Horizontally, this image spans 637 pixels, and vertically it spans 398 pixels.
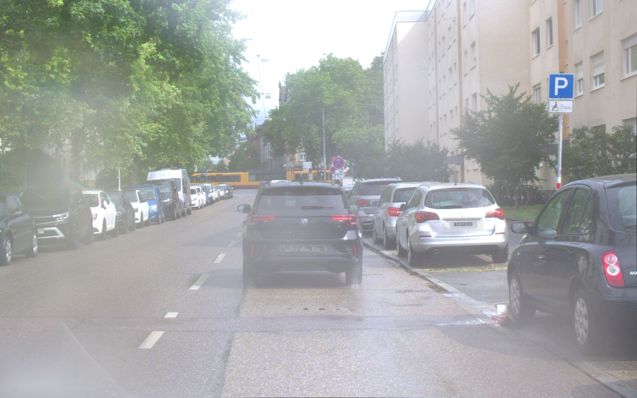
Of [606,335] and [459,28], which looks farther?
[459,28]

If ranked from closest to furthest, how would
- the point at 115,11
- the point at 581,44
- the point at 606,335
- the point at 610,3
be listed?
1. the point at 606,335
2. the point at 115,11
3. the point at 610,3
4. the point at 581,44

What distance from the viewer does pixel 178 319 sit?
12.8 meters

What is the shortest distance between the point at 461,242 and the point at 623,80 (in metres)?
23.1

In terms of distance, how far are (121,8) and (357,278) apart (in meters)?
14.0

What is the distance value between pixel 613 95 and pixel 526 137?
396 centimetres

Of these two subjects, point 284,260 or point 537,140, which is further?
point 537,140

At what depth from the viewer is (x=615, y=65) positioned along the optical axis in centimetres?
4174

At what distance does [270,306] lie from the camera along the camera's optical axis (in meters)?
14.1

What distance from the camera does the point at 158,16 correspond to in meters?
30.9

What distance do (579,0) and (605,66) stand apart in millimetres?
5028

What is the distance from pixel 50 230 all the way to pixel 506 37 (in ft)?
124

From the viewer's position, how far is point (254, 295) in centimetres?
1555

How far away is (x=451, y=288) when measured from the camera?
16.5m

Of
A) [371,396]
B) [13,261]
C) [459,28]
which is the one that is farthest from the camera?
[459,28]

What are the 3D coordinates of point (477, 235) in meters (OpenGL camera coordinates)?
(2.82, -0.71, -19.83)

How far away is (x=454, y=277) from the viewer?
65.3 ft

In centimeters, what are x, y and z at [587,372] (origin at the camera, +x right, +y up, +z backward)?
(215, -140, -901)

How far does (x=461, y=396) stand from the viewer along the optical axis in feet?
26.6

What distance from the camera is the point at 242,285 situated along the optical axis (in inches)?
618

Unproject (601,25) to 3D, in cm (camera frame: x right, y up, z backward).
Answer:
(1105, 652, -4404)

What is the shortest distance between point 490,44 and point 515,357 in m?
50.9

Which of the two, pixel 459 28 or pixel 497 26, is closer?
pixel 497 26
